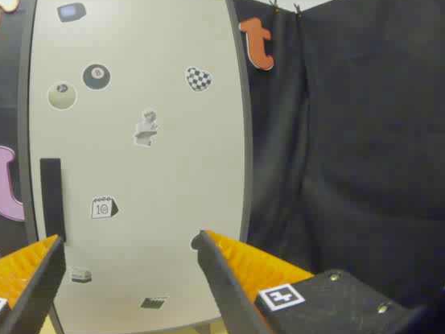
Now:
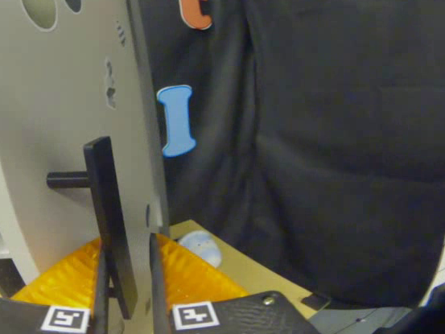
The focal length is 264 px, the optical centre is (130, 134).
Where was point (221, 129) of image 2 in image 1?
[275, 170]
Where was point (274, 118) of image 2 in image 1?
[322, 161]
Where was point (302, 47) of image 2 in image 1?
[354, 92]
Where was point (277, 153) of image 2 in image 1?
[321, 195]
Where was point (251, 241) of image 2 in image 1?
hidden
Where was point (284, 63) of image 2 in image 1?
[337, 108]
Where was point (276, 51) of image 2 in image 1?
[330, 96]
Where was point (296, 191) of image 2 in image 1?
[334, 233]
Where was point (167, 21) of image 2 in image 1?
hidden
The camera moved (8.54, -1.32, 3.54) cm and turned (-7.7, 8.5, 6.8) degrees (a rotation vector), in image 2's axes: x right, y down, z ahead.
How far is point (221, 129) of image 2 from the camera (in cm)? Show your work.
Same point in image 1: (275, 170)
Lens distortion: too large to triangulate
Depth ≈ 109.7 cm
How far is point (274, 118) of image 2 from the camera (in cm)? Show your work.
Same point in image 1: (322, 161)
Lens distortion: too large to triangulate
Depth ≈ 106.2 cm
